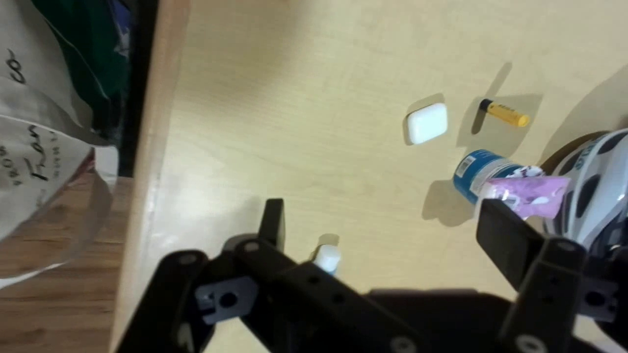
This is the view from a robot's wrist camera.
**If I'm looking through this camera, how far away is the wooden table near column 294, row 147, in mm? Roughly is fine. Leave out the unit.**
417

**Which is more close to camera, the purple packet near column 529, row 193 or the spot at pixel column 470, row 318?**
spot at pixel column 470, row 318

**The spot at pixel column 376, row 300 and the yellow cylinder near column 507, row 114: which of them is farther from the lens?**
yellow cylinder near column 507, row 114

